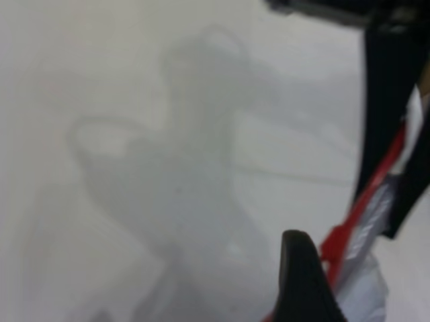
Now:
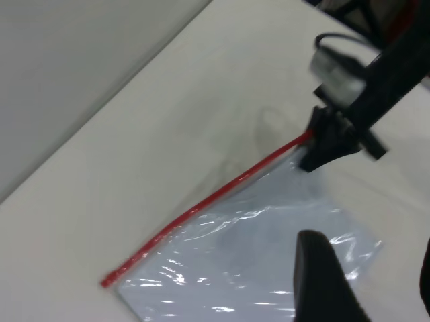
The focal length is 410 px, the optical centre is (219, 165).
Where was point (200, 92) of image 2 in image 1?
out of view
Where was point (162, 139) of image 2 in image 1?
out of view
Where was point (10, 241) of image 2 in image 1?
out of view
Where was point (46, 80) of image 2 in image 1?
out of view
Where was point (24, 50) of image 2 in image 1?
out of view
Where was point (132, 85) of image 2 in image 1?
out of view
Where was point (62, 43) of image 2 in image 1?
out of view
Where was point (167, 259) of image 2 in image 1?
out of view
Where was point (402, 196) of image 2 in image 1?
[328, 126]
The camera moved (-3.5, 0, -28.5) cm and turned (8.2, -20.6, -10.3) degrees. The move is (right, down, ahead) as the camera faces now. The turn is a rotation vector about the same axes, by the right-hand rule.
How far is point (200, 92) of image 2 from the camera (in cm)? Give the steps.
Same point in image 1: out of view, so can't triangulate
Depth ≈ 64.7 cm
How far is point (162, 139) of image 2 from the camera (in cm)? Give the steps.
Same point in image 1: out of view, so can't triangulate
Depth ≈ 59.3 cm
